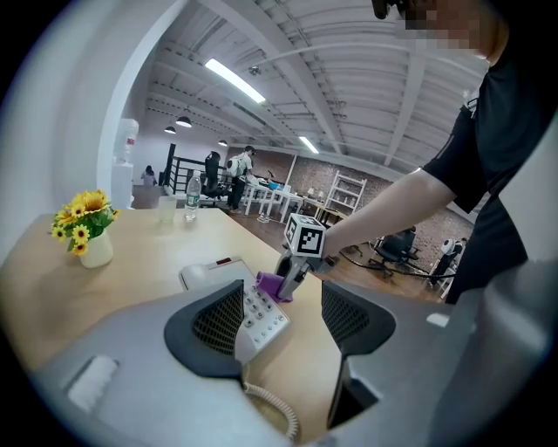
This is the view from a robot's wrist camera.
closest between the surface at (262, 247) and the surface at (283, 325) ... the surface at (283, 325)
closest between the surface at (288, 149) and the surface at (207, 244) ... the surface at (207, 244)
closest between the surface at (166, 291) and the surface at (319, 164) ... the surface at (166, 291)
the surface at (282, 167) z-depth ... 209 in
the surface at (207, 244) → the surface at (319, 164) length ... 204 in
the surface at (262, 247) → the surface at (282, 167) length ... 210 in
